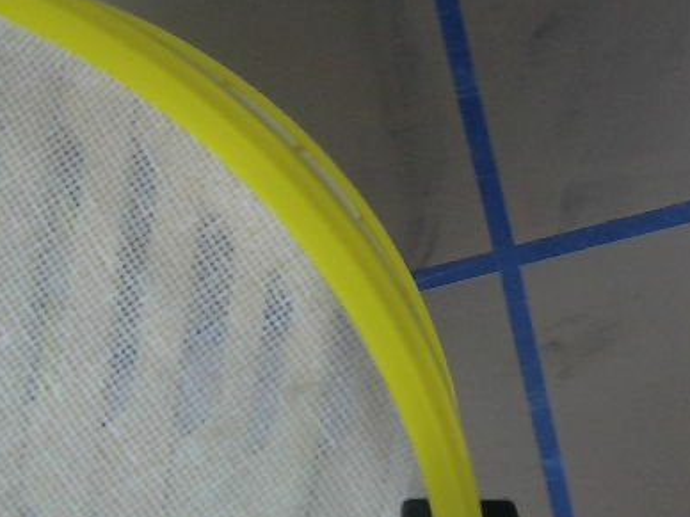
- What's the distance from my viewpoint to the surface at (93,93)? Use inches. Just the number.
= 5.7
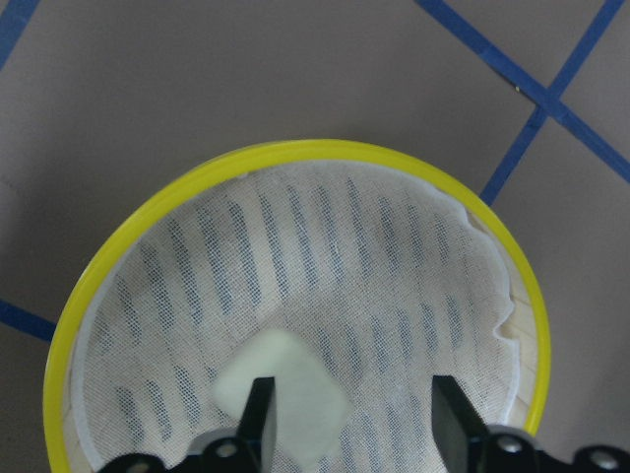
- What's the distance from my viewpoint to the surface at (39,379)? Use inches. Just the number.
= 8.8
